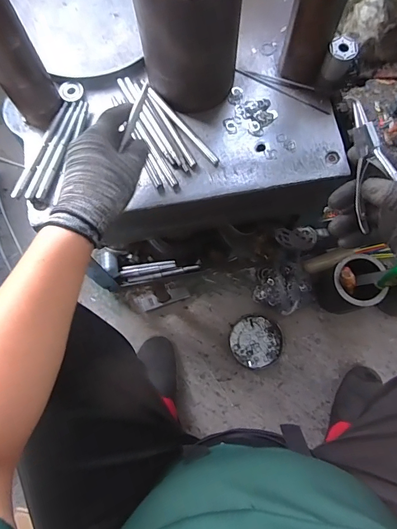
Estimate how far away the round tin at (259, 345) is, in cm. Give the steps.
Endpoints: (255, 314), (255, 370)
True size ≈ 13.2 cm
Size in the image = 370 - 314 = 56 px
Focal length ≈ 380 px
Distance = focal length × true size / size in the image = 380 × 13.2 / 56 = 89.6 cm
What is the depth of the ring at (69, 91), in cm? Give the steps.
Endpoints: (58, 91), (84, 91)
True size ≈ 3.9 cm
Size in the image = 84 - 58 = 26 px
Distance = focal length × true size / size in the image = 380 × 3.9 / 26 = 57.0 cm
